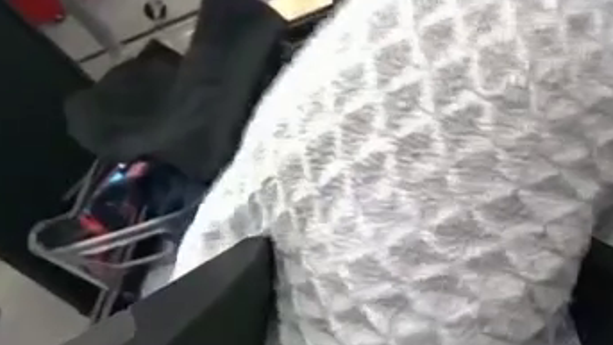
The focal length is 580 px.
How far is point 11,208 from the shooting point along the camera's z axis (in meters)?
1.631

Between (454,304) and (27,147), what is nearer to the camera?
(454,304)

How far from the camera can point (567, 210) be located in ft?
0.284

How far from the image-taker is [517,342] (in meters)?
0.087

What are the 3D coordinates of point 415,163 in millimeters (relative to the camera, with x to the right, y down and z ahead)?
(17, -1, 89)

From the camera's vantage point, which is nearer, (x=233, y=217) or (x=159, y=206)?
(x=233, y=217)

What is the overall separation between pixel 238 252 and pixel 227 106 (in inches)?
14.77

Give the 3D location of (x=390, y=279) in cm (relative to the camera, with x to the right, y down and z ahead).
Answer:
(1.3, 1.6, 8.9)

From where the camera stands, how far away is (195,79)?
516 millimetres

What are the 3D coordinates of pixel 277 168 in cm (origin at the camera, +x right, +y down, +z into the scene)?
(-0.5, -0.1, 10.1)

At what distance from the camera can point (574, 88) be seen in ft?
0.278

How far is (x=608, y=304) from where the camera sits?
86 millimetres

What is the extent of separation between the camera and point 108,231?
1.446 feet

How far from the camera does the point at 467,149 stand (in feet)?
0.285

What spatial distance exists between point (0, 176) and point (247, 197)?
1697mm

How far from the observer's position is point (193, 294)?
8.1 cm

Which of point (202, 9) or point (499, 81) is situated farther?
point (202, 9)

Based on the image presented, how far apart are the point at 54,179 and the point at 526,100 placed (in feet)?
5.857

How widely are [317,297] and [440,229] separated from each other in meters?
0.023

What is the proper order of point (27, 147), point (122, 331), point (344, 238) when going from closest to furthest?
point (122, 331)
point (344, 238)
point (27, 147)

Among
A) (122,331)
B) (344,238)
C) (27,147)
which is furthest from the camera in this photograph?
(27,147)

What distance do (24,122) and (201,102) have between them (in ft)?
4.408
